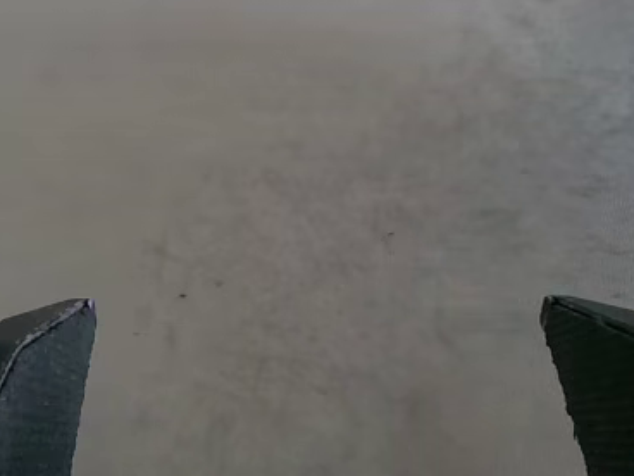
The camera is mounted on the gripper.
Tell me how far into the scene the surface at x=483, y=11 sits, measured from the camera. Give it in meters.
0.252
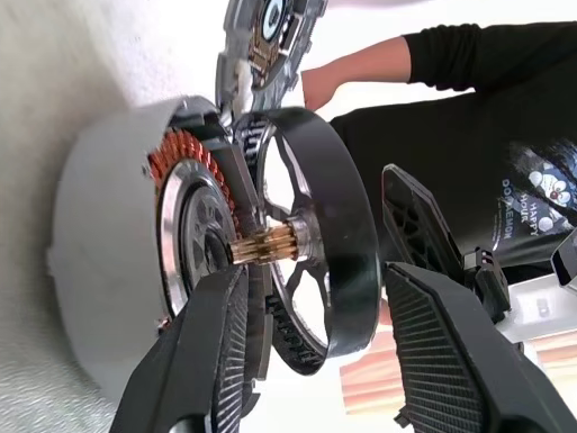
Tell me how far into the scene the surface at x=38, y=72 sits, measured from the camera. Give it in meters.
0.106
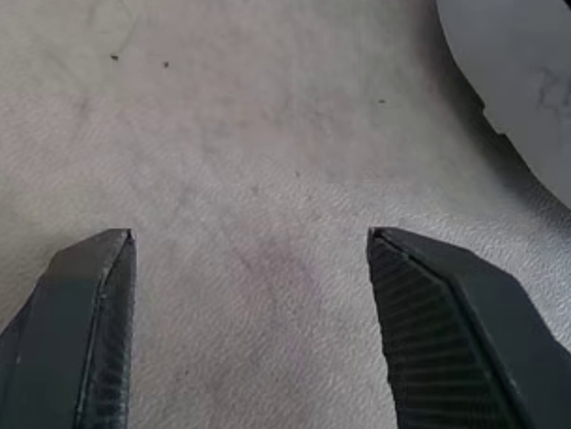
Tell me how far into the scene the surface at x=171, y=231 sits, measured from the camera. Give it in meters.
0.107
